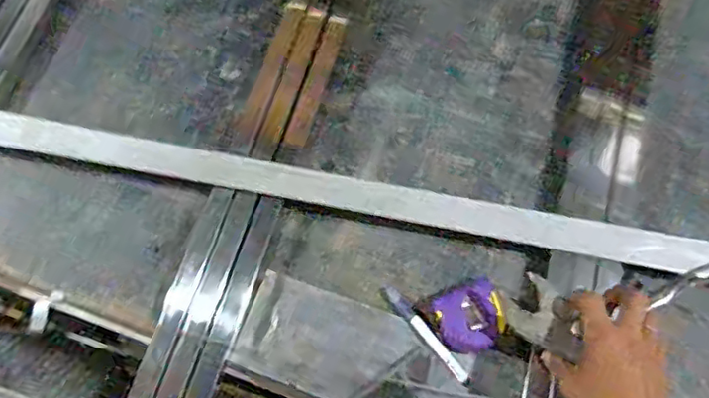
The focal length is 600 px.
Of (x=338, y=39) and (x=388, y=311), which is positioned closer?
(x=388, y=311)

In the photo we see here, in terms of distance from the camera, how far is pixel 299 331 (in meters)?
0.665

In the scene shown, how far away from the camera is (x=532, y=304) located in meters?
0.611

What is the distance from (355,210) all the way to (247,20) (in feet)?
1.010

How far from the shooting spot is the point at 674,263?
60.9cm

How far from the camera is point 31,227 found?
2.342 feet

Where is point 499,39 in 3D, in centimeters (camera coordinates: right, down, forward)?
(19.6, -21.6, 80.9)

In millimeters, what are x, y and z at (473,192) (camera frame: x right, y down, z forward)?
(144, -8, 724)

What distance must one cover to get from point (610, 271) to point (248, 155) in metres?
0.428

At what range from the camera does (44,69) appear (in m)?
0.778

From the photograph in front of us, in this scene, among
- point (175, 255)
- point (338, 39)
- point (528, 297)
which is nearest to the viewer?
point (528, 297)

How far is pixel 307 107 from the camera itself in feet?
2.432

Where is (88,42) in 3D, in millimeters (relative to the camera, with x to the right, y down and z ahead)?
(-355, -209, 799)

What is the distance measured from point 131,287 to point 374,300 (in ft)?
0.915

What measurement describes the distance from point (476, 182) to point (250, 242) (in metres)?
0.281

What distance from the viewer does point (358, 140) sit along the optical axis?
745mm

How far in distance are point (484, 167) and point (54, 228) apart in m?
0.522

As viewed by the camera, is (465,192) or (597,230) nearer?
(597,230)

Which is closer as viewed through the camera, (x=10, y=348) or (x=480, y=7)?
(x=10, y=348)

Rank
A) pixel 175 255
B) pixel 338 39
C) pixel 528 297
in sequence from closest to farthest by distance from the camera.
pixel 528 297 → pixel 175 255 → pixel 338 39

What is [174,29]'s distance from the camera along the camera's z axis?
0.807 m

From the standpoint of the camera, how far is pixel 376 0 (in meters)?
0.811

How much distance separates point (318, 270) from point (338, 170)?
123 mm
